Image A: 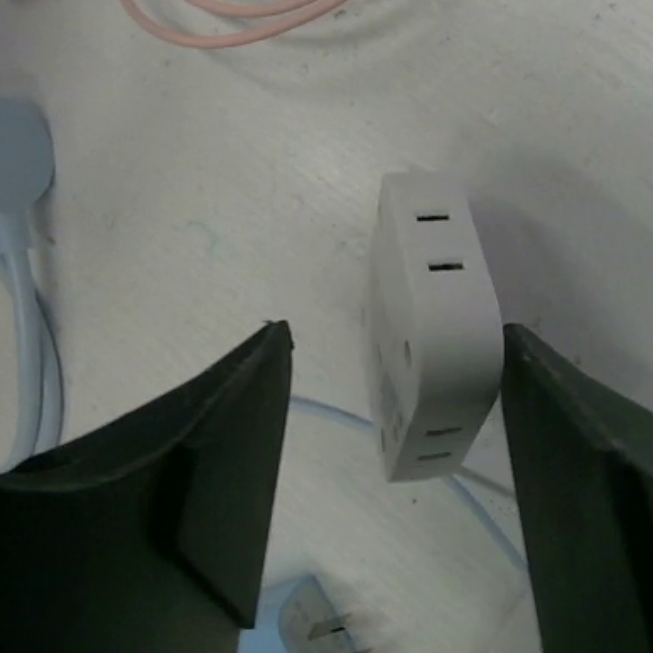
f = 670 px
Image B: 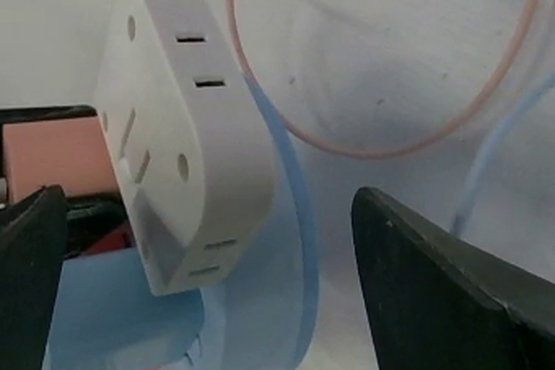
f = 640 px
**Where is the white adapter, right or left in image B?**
Left.

